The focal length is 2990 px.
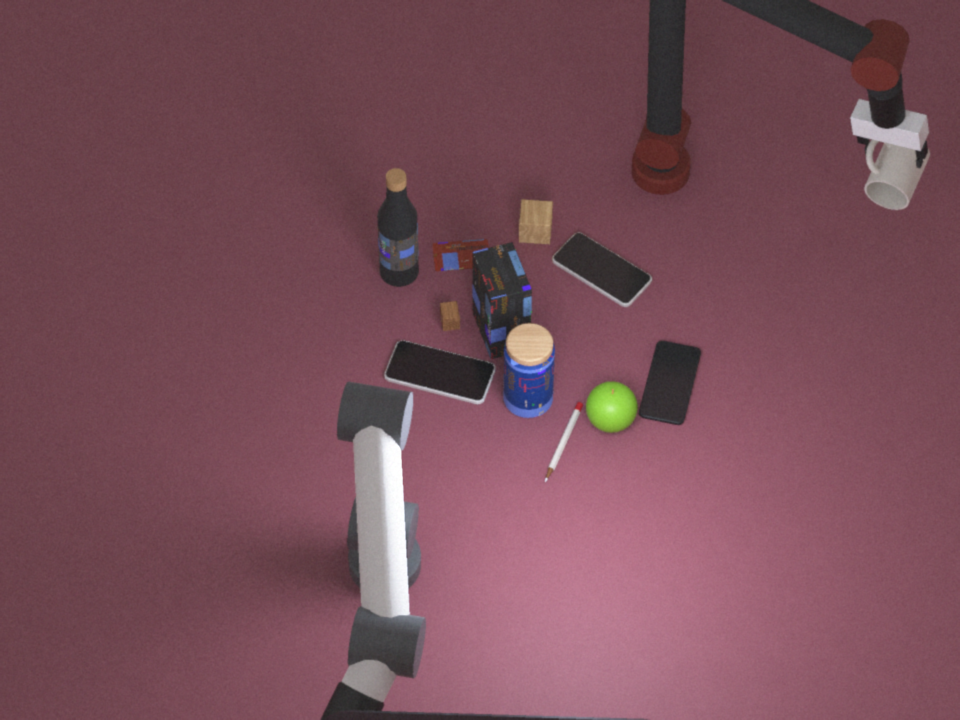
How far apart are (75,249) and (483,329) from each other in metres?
0.65

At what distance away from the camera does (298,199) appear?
465.1 centimetres

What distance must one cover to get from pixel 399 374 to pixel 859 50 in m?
0.83

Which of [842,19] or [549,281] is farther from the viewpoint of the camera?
[549,281]

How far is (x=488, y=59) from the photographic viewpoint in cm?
481.7

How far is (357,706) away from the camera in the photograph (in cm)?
378.5

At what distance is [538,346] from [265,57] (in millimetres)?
814

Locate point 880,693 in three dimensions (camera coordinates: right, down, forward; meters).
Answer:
(0.555, 0.462, 4.151)

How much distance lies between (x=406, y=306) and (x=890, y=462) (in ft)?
2.51

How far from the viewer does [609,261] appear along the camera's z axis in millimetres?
4572

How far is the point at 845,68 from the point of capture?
480.7 centimetres

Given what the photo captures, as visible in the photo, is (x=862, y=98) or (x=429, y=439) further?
(x=862, y=98)

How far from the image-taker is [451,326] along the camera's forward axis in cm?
449.8

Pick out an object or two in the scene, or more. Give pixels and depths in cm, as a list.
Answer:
- phone (440, 372): 445.3 cm

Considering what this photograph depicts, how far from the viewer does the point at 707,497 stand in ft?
14.23

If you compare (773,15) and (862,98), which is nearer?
(773,15)

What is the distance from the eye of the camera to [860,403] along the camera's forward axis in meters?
4.43

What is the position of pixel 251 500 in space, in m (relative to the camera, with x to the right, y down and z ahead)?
(-0.331, 0.203, 4.332)
